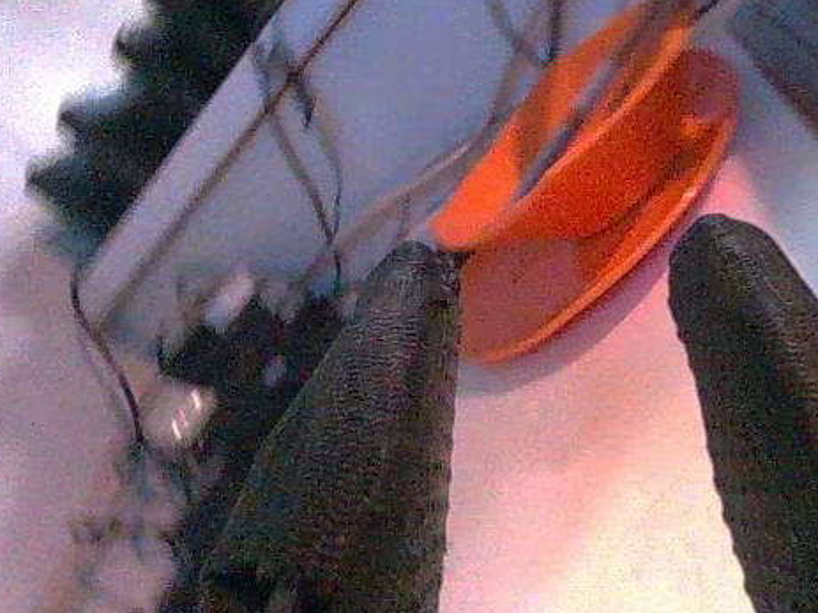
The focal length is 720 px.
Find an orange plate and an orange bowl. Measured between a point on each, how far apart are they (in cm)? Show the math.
Orange plate: at (523, 287), depth ≈ 41.5 cm
Orange bowl: at (619, 158), depth ≈ 33.8 cm
Difference across the image ≈ 8.0 cm
Depth difference = 41.5 − 33.8 = 7.7 cm
Distance = √(difference across the image² + depth difference²) = √(8.0² + 7.7²) = 11.1 cm
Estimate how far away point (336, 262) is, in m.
0.65
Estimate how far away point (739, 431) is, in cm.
7.8
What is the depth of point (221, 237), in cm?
65.2
